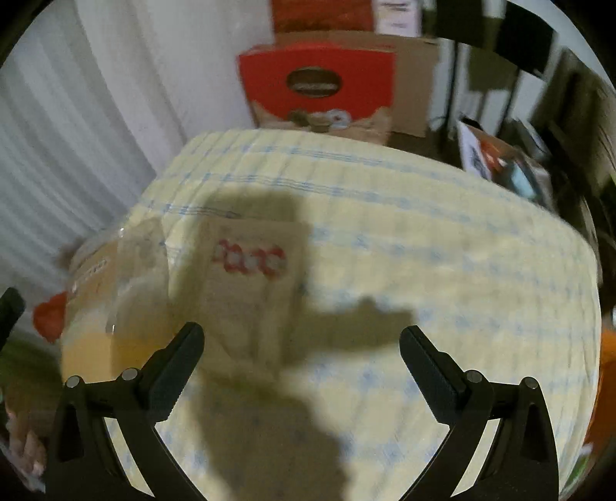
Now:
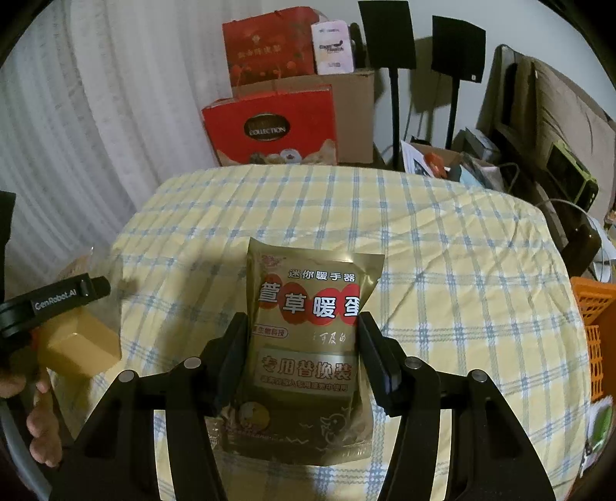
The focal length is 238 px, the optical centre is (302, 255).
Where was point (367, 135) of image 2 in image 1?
[424, 106]
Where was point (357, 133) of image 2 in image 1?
[412, 103]
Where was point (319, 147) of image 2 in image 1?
[372, 112]
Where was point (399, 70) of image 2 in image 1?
[461, 45]
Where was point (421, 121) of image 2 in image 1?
[473, 100]
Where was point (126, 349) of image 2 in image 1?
hidden
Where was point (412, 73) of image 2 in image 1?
[474, 50]
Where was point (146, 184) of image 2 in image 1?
[167, 140]
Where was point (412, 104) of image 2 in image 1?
[467, 81]
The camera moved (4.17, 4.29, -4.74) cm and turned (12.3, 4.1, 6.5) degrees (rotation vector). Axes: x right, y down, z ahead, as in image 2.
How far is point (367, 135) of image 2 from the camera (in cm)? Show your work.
In image 1: (424, 106)
Lens distortion: too large to triangulate
Depth ≈ 54.5 cm
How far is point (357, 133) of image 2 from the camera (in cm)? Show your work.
In image 1: (412, 103)
Lens distortion: too large to triangulate
Depth ≈ 54.7 cm
